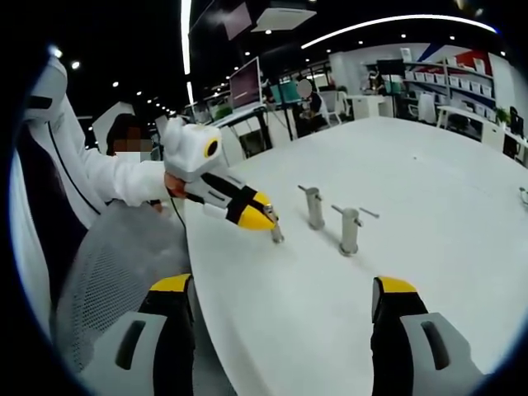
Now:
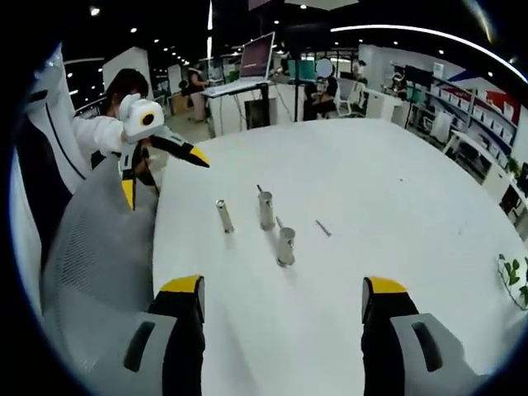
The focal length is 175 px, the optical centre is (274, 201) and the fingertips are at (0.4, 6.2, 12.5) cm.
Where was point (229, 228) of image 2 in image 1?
[279, 237]
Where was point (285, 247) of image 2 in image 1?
[351, 229]
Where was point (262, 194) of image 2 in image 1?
[308, 191]
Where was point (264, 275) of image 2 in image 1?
[332, 268]
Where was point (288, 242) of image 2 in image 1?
[354, 221]
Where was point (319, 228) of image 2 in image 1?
[365, 213]
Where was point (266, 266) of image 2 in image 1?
[331, 259]
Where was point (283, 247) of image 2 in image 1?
[347, 231]
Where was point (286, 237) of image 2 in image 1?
[350, 216]
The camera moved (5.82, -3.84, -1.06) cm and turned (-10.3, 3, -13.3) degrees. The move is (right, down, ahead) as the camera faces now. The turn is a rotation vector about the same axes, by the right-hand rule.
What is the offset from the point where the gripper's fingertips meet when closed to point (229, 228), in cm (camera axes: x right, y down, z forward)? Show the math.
In image 1: (279, 237)
Lens distortion: small
Without the rotation = (279, 237) rotated by (10.3, -3, 13.3) degrees = (265, 204)
Parallax in x = 265 - 229 = 36 px
Pixels from centre = 265 - 274 = -9 px
Depth = (focal length · move right - pixels from centre · move ahead) / parallax = (175 · 5.82 - (-9) · (-1.06)) / 36 = (1018.5 - 9.54) / 36 = 1008.96 / 36 = 28.0 cm
Right of the camera ≈ -7.5 cm
Down from the camera ≈ 4.4 cm
Offset = (right, down, depth) - fingertips = (-7.5, 4.4, 28.0) - (0.4, 6.2, 12.5) = (-7.9, -1.8, 15.5) cm
Between the fingers? no
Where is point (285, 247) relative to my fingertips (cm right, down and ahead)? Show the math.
In image 1: (351, 229)
Lens distortion: too large to triangulate
Estimated depth ≈ 20.2 cm
Right of the camera ≈ 1.3 cm
Down from the camera ≈ 5.5 cm
Offset = (right, down, depth) - fingertips = (1.3, 5.5, 20.2) - (0.4, 6.2, 12.5) = (0.9, -0.7, 7.7) cm
Between the fingers? no
